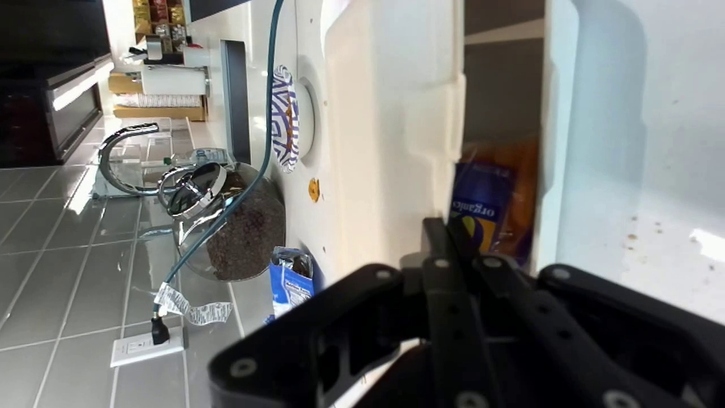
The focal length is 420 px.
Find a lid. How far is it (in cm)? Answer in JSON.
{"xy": [200, 190], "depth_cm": 76.2}
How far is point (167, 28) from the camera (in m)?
4.132
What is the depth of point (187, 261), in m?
0.777
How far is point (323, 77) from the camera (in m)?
0.519
